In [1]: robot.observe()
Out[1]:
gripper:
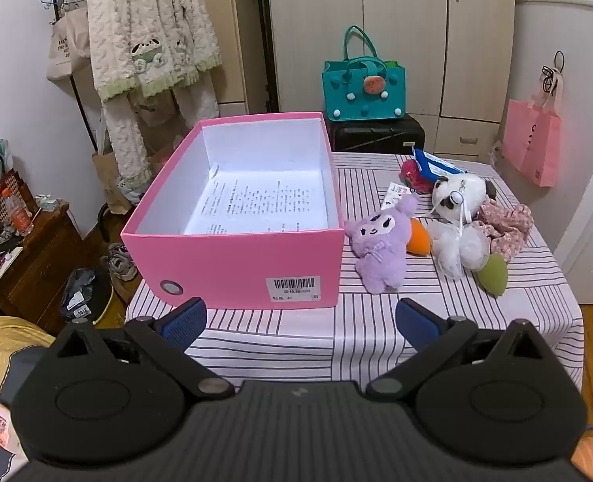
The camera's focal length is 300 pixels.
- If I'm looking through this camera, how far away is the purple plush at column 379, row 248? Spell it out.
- thirty-one centimetres
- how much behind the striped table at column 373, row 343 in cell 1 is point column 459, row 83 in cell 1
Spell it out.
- seventy-two centimetres
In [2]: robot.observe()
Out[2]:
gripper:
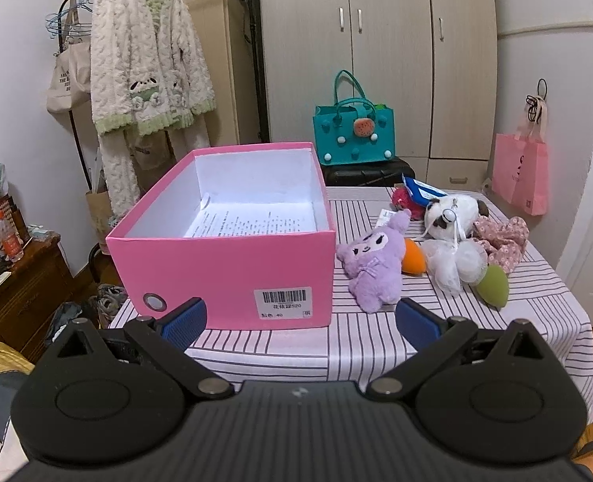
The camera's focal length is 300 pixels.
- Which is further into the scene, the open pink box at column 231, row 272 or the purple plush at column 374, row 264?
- the purple plush
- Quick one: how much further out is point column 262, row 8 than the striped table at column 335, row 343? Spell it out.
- sixty-two centimetres
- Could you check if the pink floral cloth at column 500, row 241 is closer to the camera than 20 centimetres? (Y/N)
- N
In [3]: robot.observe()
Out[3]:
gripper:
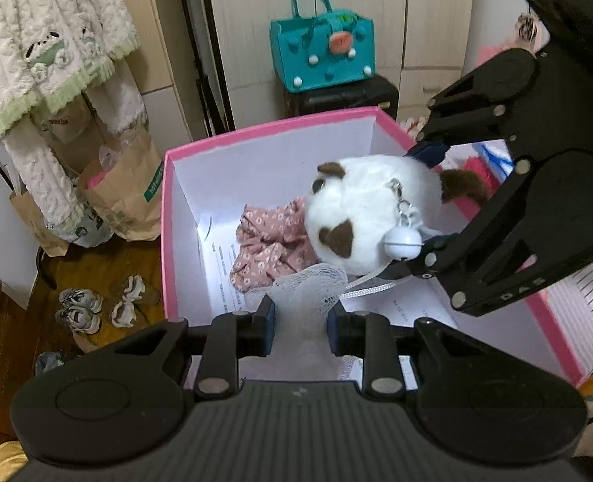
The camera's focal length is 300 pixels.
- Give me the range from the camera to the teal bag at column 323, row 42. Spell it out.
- sixty-eight centimetres
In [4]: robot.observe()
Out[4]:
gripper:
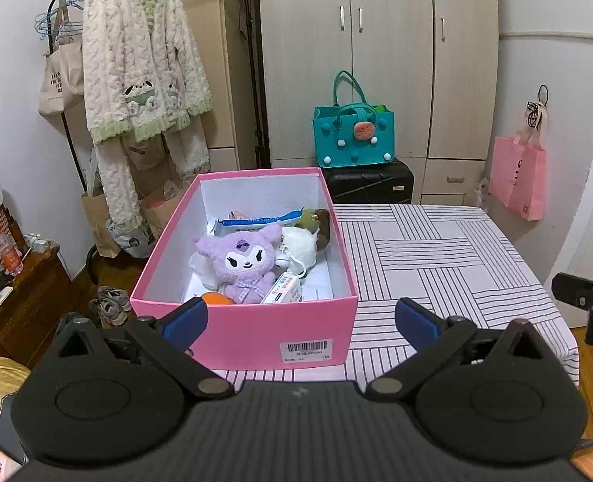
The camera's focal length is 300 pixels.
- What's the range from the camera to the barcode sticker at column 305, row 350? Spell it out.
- twenty-seven centimetres
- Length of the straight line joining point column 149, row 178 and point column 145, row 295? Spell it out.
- one hundred twenty-eight centimetres
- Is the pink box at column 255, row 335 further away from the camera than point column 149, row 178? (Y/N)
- N
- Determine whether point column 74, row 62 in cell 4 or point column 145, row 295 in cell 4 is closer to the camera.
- point column 145, row 295 in cell 4
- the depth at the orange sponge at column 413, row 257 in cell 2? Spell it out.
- thirty-three centimetres
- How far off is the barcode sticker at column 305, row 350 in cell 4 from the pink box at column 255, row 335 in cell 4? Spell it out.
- five centimetres
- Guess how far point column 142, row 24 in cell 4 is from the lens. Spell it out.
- sixty-seven centimetres
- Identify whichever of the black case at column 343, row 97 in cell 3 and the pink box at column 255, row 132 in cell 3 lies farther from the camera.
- the black case
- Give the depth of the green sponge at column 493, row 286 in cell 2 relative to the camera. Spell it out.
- twenty-seven centimetres
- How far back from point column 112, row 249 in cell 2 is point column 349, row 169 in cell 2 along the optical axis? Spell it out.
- eighty-one centimetres
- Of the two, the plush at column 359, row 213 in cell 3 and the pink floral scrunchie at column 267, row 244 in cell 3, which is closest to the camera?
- the plush
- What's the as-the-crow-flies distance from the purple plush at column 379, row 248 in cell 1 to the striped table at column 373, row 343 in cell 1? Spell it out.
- ten centimetres
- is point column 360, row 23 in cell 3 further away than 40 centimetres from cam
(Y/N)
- Y
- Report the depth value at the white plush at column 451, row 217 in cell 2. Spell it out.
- thirty-five centimetres
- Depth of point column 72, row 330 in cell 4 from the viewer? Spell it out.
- seven centimetres
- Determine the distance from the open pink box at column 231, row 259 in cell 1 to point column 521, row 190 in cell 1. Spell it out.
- one hundred twenty-five centimetres
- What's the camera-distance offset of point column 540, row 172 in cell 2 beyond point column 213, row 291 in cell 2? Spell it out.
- forty-nine centimetres
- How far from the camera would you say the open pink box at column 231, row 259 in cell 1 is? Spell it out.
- twenty-five centimetres
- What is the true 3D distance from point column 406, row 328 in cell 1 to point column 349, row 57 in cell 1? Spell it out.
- one hundred fourteen centimetres
